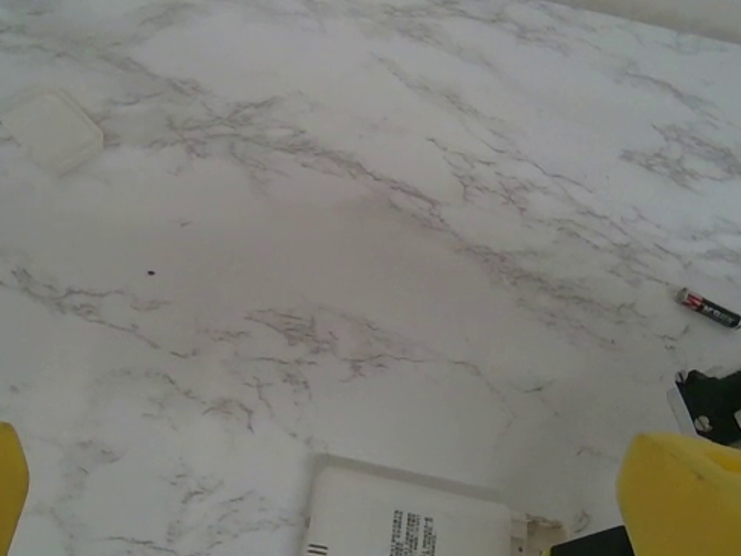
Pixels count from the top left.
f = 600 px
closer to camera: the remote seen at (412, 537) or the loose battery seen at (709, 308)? The remote
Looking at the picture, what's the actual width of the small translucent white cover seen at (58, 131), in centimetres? 4.4 centimetres
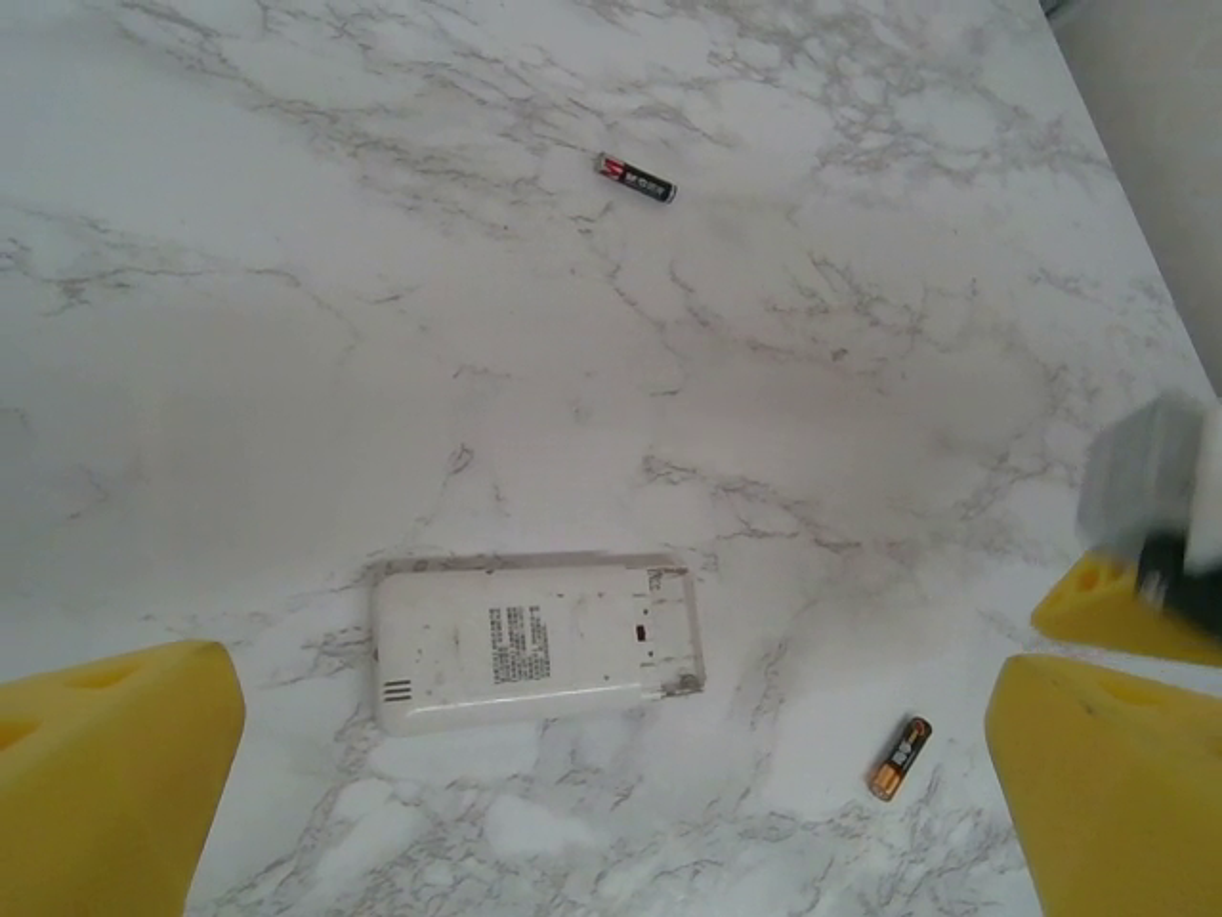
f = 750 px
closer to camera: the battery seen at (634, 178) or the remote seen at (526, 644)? The remote
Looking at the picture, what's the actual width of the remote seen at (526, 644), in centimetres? 5.3 centimetres
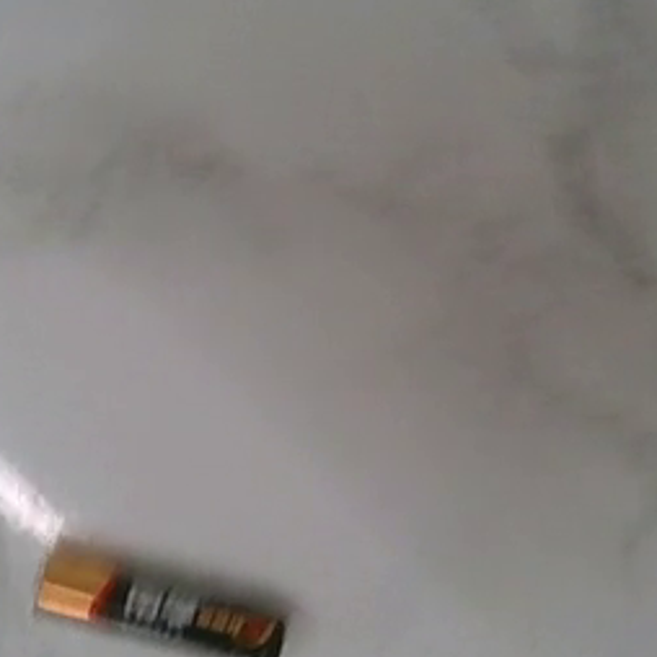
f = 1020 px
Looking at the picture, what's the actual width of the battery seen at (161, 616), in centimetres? 1.3 centimetres
